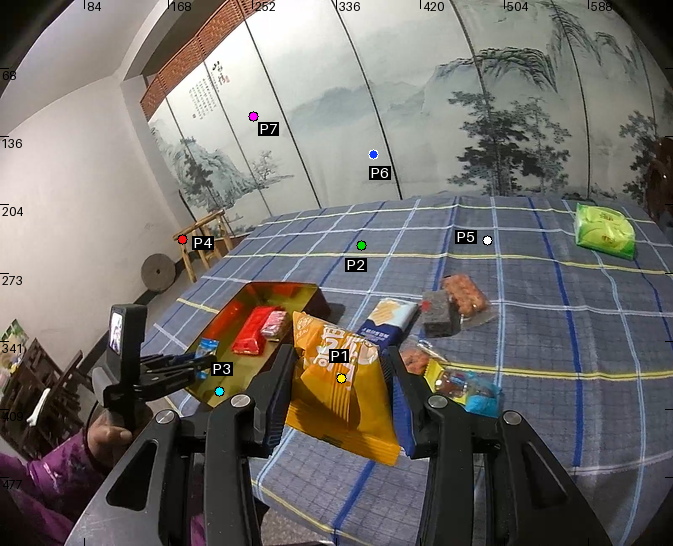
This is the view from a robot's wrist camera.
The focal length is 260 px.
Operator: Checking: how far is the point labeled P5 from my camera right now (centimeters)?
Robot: 42.4
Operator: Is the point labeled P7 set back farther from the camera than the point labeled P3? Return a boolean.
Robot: true
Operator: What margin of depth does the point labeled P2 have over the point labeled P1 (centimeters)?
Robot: 45.9
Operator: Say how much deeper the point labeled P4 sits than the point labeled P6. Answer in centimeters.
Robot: 33.1
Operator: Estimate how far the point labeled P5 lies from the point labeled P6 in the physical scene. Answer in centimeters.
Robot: 90.2
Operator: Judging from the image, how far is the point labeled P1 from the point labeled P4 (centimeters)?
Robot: 173.4
